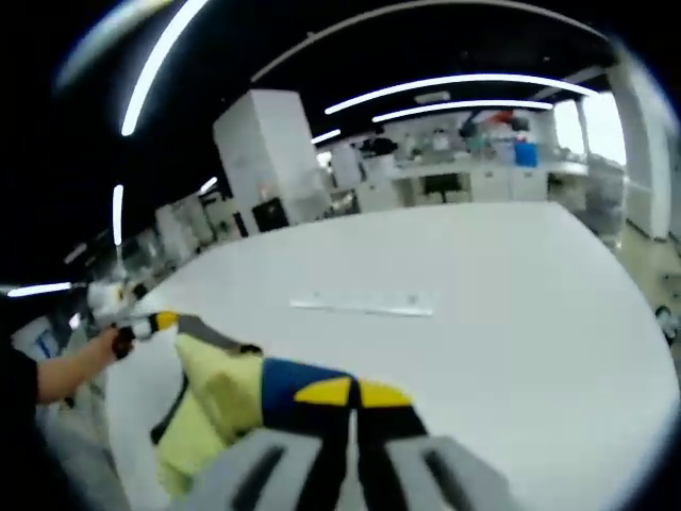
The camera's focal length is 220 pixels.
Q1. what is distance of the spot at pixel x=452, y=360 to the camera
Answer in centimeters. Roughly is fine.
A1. Around 24 cm.

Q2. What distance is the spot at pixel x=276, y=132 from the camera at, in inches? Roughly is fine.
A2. Close to 94 in.

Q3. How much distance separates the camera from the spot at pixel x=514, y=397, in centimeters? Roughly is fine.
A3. 16 cm.

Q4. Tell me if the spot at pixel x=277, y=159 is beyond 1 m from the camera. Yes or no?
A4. yes

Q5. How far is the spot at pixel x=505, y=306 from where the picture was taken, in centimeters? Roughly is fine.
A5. Somewhere near 27 cm.

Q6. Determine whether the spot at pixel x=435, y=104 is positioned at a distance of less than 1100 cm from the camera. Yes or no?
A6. yes

